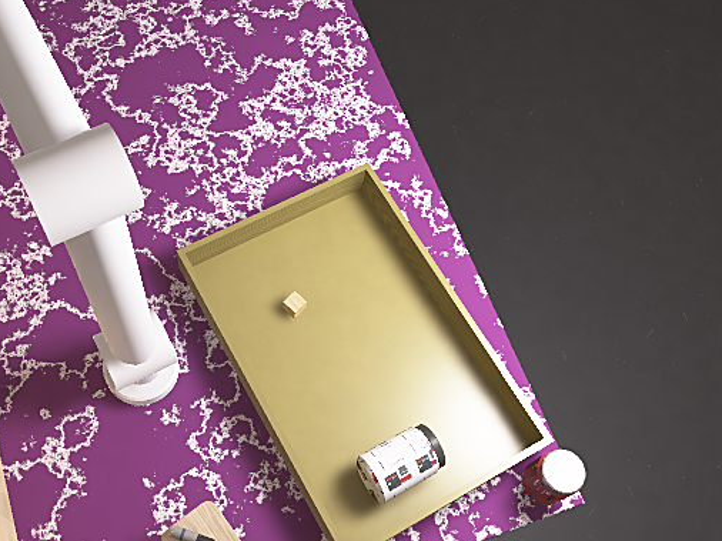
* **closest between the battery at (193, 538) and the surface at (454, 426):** the battery at (193, 538)
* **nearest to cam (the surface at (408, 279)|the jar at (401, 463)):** the jar at (401, 463)
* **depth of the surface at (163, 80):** 1.7 m
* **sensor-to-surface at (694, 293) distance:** 2.6 m
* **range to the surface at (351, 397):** 1.5 m
